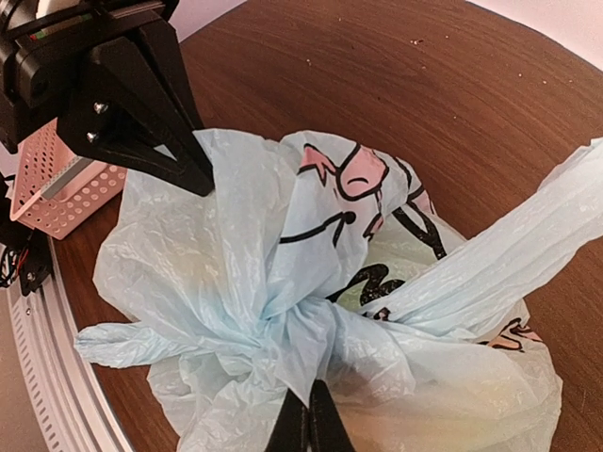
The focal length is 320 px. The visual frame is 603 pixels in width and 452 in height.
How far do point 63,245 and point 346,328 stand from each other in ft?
1.286

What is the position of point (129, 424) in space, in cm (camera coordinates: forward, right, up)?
(21.8, -15.9, -18.0)

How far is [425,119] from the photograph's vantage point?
0.292 m

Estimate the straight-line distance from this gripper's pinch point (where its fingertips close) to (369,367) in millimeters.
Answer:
27

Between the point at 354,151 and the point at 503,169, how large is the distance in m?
0.192

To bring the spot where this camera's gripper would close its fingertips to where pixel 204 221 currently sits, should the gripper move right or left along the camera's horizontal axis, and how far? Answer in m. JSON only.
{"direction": "left", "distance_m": 0.046}

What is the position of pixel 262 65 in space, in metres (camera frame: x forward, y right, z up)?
(0.386, -0.058, 0.210)

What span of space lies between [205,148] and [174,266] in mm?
52

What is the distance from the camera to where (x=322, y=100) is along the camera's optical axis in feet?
1.085

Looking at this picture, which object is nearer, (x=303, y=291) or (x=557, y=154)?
(x=303, y=291)

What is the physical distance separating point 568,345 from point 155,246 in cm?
28.6

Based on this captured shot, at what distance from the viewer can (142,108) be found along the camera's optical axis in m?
0.108

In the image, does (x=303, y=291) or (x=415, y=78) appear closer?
(x=303, y=291)

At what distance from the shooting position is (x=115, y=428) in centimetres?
21.7

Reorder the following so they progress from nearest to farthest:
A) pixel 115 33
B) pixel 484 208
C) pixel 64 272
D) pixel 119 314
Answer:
pixel 115 33 < pixel 484 208 < pixel 119 314 < pixel 64 272

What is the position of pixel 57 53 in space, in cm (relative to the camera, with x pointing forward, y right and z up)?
(7.6, -8.6, 5.9)

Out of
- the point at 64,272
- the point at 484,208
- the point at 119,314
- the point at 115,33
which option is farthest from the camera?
the point at 64,272

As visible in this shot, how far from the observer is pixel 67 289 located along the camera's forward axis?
297 millimetres

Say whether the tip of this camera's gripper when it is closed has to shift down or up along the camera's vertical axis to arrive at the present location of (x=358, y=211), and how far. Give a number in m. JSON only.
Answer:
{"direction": "up", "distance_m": 0.060}

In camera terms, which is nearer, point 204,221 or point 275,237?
point 275,237

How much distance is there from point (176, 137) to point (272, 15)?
0.454m

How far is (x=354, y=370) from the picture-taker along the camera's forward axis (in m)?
0.109

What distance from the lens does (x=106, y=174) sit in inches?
12.00

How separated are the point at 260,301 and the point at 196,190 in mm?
66

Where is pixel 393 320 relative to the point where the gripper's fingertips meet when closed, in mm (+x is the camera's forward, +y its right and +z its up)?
(27, 33, 17)

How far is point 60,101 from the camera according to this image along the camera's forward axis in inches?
4.06

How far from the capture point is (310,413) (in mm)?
73
